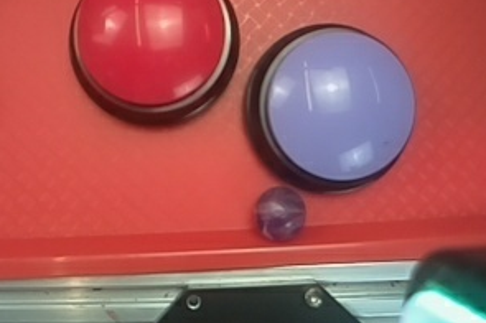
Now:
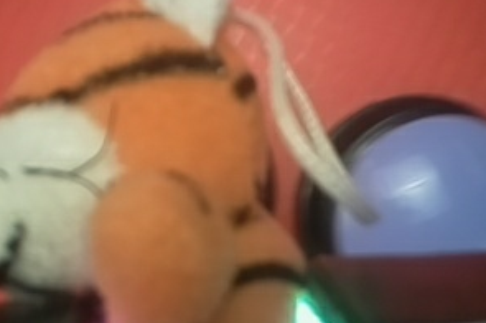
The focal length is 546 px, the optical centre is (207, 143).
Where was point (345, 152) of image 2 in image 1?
[285, 48]
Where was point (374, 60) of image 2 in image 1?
[328, 0]
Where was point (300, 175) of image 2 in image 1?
[254, 62]
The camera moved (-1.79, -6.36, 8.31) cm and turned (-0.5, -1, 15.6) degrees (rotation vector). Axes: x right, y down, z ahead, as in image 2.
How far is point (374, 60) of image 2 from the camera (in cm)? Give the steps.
Same point in image 1: (328, 0)
Lens distortion: small
Without the rotation = (328, 0) rotated by (0.5, 1, -15.6) degrees = (294, -34)
Disparity in y = -34 − 60 = -94 px
Pixels from centre = -34 − 143 = -177 px
Depth = (focal length × move down − pixels from centre × move ahead) / disparity = (546 × (-6.36) − (-177) × 8.31) / (-94) = (-3472.56 − (-1470.87)) / (-94) = -2001.69 / (-94) = 21.3 cm
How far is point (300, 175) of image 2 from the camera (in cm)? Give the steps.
Same point in image 1: (254, 62)
Lens distortion: small
Without the rotation = (254, 62) rotated by (0.5, 1, -15.6) degrees = (239, 46)
Disparity in y = 46 − 175 = -129 px
Pixels from centre = 46 − 143 = -97 px
Depth = (focal length × move down − pixels from centre × move ahead) / disparity = (546 × (-6.36) − (-97) × 8.31) / (-129) = (-3472.56 − (-806.07)) / (-129) = -2666.49 / (-129) = 20.7 cm
